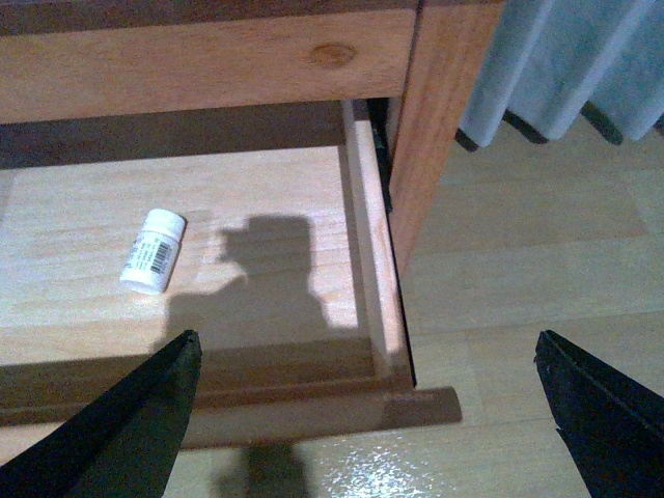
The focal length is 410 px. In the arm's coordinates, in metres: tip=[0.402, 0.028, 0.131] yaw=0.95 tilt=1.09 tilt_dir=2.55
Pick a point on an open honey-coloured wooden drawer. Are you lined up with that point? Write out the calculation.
Open honey-coloured wooden drawer: pixel (368, 260)
Where the gripper would land, going straight down: (357, 418)
Gap right in the picture ≈ 0.008 m
Gap up in the picture ≈ 0.095 m
Picture right, in the arm's axes = (cos(yaw), sin(yaw)) = (cos(0.95), sin(0.95)) = (0.582, 0.813)
Picture up, in the arm's axes = (-sin(yaw), cos(yaw)) = (-0.813, 0.582)
Move = gap right × picture right + gap up × picture up = 0.008 × (0.582, 0.813) + 0.095 × (-0.813, 0.582) = (-0.073, 0.062) m
Goal = tip + move = (0.402, 0.028) + (-0.073, 0.062) = (0.329, 0.090) m
Length of the move = √((-0.073)² + 0.062²) = 0.096 m
Lined up (within 0.02 m)? 0.096 ≥ 0.02, so no
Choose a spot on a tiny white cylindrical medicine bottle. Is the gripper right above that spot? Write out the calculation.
Tiny white cylindrical medicine bottle: pixel (154, 250)
Where the gripper would land, going straight down: (357, 418)
Gap right in the picture ≈ -0.137 m
Gap up in the picture ≈ 0.117 m
Picture right, in the arm's axes = (cos(yaw), sin(yaw)) = (cos(0.95), sin(0.95)) = (0.582, 0.813)
Picture up, in the arm's axes = (-sin(yaw), cos(yaw)) = (-0.813, 0.582)
Move = gap right × picture right + gap up × picture up = -0.137 × (0.582, 0.813) + 0.117 × (-0.813, 0.582) = (-0.175, -0.043) m
Goal = tip + move = (0.402, 0.028) + (-0.175, -0.043) = (0.227, -0.015) m
Length of the move = √((-0.175)² + (-0.043)²) = 0.180 m
Lined up (within 0.02 m)? 0.180 ≥ 0.02, so no
